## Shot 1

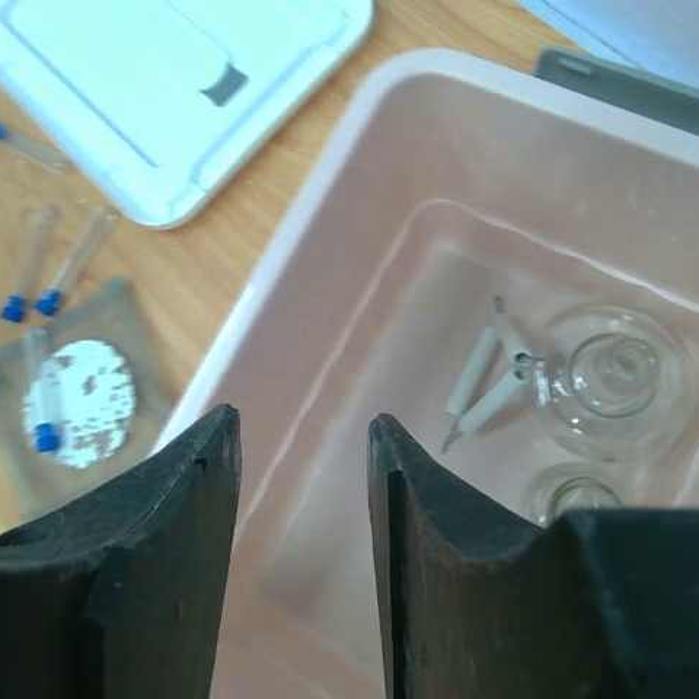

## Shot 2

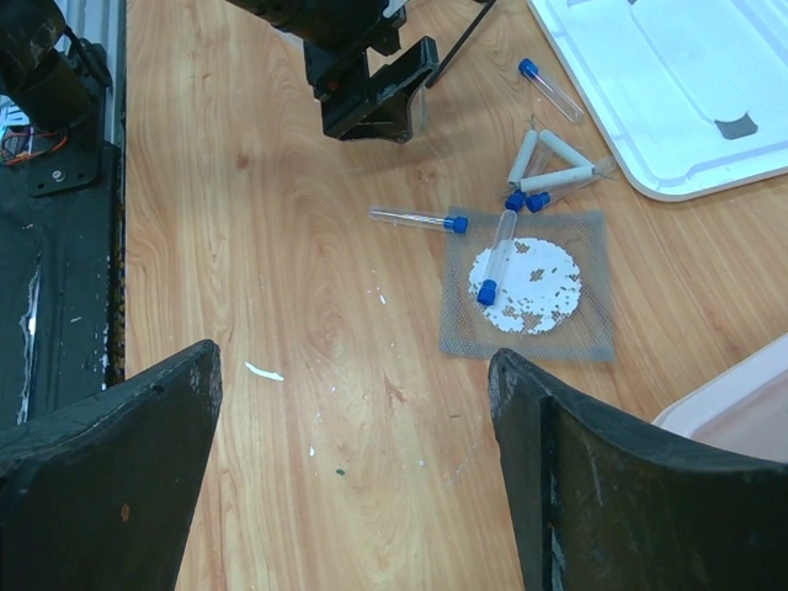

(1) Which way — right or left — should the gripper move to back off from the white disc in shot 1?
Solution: Right
